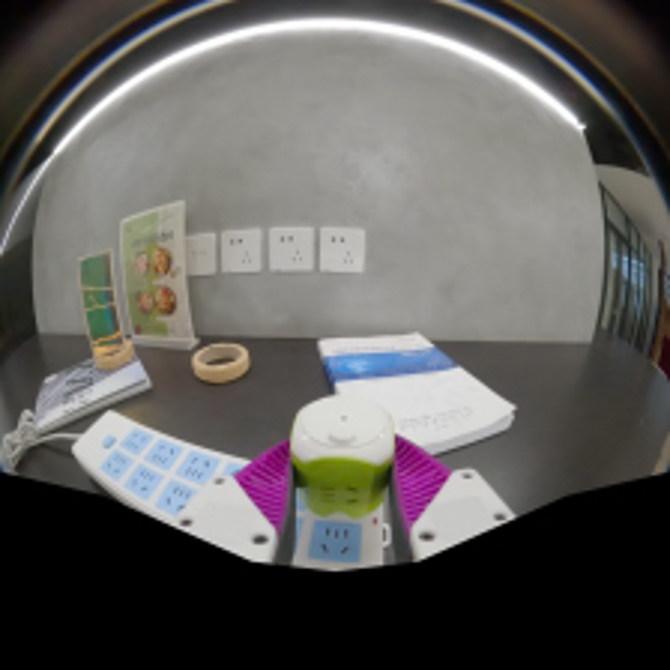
how far is the surface at (372, 157) from the surface at (342, 240) in real life
(A) 11 in
(B) 5 in
(C) 8 in
C
Tell me if the surface at (480, 246) is nearer to the camera than 30 in.
(A) Yes
(B) No
A
Please compute the straight-line distance between the surface at (136, 276) and the surface at (480, 246).
(A) 31 in
(B) 64 in
A
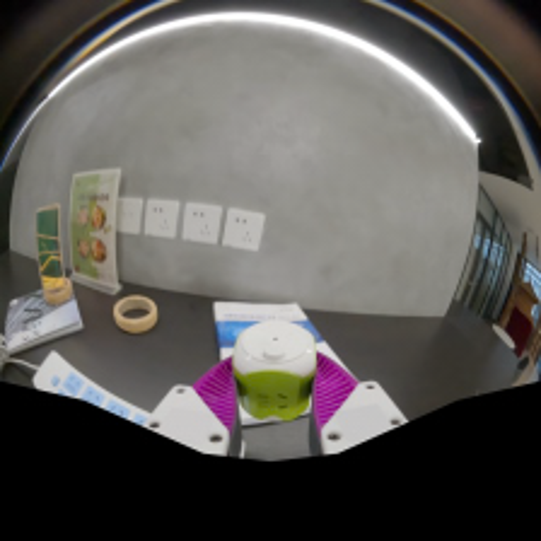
how far is the surface at (204, 208) from the surface at (406, 305) in real life
(A) 29 in
(B) 18 in
A
Tell me if the surface at (170, 223) is nearer to the camera than 10 in.
(A) No
(B) Yes
A
Please compute the straight-line distance between the surface at (170, 223) and the surface at (247, 228).
(A) 7 in
(B) 13 in
A
